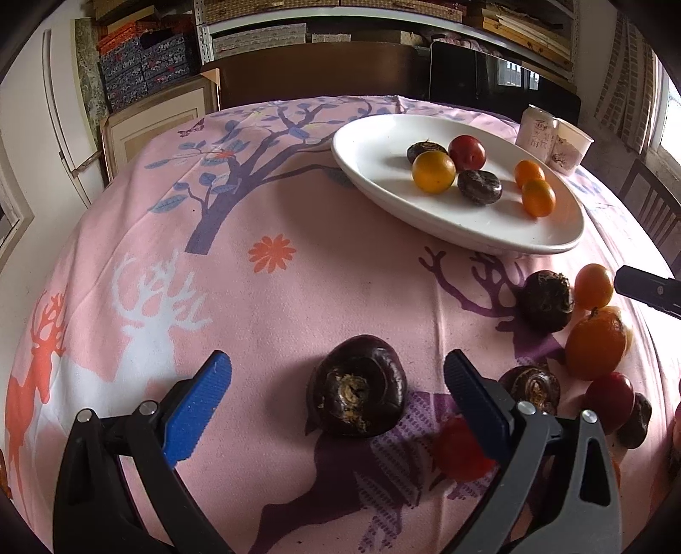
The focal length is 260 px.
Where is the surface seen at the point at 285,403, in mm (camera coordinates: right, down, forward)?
(-24, 58, 112)

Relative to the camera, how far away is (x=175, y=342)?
12.9 centimetres

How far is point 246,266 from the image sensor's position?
16.4 cm

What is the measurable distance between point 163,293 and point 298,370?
10.8 cm

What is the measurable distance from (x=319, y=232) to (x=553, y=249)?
16.1 cm

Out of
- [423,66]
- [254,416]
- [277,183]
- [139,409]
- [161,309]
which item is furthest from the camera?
[423,66]

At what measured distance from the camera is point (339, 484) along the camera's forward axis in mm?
88

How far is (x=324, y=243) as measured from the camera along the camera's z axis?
175 mm

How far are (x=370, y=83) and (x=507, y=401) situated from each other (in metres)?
1.147

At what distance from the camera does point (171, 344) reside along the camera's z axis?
12.8cm

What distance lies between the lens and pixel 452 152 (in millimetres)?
223

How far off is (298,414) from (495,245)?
0.445ft

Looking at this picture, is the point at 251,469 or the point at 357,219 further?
the point at 357,219

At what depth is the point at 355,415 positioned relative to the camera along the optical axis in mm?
94

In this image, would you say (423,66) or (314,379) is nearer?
(314,379)

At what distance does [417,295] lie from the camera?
149 mm

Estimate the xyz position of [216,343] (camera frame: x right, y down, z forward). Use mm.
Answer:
(-66, 35, 131)
